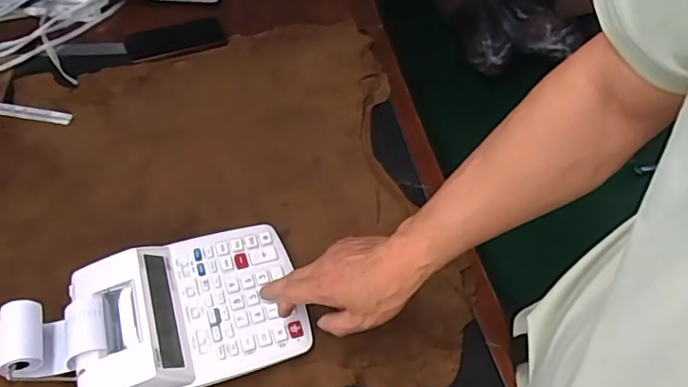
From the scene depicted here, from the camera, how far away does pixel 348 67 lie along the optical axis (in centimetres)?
84.3

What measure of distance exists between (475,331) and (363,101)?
1.223 feet

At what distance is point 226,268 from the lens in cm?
57.4

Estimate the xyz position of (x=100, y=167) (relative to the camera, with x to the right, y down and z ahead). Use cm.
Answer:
(-32.6, -3.4, 68.9)

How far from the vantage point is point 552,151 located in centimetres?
40.0

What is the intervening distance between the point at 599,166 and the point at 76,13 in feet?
2.872

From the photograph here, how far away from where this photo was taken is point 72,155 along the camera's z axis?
695 millimetres

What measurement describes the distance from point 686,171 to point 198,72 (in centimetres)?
70.9

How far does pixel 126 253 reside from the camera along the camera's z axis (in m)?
0.545

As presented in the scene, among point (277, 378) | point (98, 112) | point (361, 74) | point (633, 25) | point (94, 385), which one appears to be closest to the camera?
point (633, 25)

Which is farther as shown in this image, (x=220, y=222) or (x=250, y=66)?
(x=250, y=66)

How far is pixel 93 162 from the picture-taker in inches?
27.28

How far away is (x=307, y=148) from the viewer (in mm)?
730

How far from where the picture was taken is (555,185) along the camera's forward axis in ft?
1.352

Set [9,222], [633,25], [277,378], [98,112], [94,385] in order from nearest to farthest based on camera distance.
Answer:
[633,25] < [94,385] < [277,378] < [9,222] < [98,112]

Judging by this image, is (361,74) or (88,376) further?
(361,74)

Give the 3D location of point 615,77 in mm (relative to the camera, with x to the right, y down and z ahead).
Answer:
(179, -77, 360)

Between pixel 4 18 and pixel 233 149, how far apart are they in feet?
1.797

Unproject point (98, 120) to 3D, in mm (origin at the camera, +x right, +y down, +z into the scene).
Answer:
(-352, -105, 737)

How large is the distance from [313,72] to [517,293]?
44.3cm

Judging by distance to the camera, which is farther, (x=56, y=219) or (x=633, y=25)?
(x=56, y=219)

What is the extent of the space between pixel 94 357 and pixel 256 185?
0.936ft

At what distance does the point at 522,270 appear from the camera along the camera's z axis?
2.456 feet
